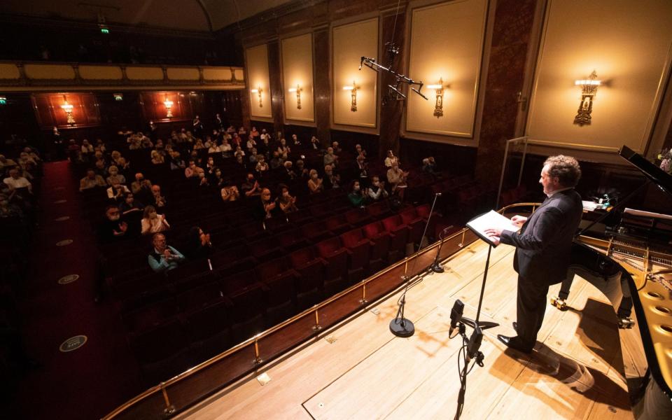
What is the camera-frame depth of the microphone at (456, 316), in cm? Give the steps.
Edge pixels: (458, 299), (450, 338)
Physical size parallel to the image plane ≈ 27.8 cm
Size in pixels = √((458 − 450)² + (338 − 299)²) = 40 px
Focal length ≈ 320 px
Depth = focal length × physical size / size in pixels = 320 × 27.8 / 40 = 222.4 cm
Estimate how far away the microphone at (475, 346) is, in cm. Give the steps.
Edge pixels: (479, 327), (477, 363)
Physical size parallel to the image plane ≈ 22.1 cm
Size in pixels = √((479 − 477)² + (363 − 327)²) = 36 px
Depth = focal length × physical size / size in pixels = 320 × 22.1 / 36 = 196.4 cm
